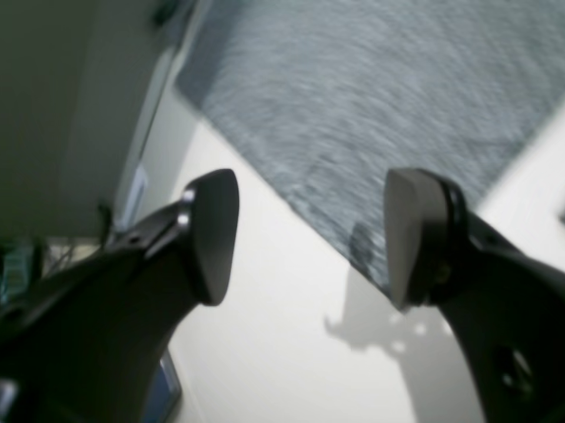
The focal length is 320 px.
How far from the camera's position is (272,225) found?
344 mm

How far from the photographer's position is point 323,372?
0.900 ft

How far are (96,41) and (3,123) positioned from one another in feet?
0.65

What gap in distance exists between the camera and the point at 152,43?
0.61m

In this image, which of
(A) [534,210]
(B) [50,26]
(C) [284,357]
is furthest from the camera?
(B) [50,26]

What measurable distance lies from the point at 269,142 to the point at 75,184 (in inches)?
19.14

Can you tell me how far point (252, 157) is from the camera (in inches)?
15.06

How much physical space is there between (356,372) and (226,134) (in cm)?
32.0

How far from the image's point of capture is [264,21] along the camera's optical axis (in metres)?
0.40

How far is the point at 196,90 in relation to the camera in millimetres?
504

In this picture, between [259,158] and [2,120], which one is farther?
[2,120]

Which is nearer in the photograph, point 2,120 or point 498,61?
point 498,61

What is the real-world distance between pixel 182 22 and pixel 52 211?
43.2 cm

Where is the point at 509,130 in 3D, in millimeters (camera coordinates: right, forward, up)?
(139, 181, 50)

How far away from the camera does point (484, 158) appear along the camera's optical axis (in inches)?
7.49

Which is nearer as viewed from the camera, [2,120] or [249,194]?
[249,194]

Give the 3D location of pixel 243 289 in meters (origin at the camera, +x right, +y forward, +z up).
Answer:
(-0.043, 0.374, -0.090)

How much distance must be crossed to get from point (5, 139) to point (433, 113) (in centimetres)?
66.0

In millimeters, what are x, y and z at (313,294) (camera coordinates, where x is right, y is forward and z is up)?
(29, 291, -76)

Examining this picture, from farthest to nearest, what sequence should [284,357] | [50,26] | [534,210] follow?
1. [50,26]
2. [284,357]
3. [534,210]

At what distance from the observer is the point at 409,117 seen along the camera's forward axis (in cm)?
23.7

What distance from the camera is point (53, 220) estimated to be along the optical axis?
0.67 m

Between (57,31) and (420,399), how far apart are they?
2.242ft
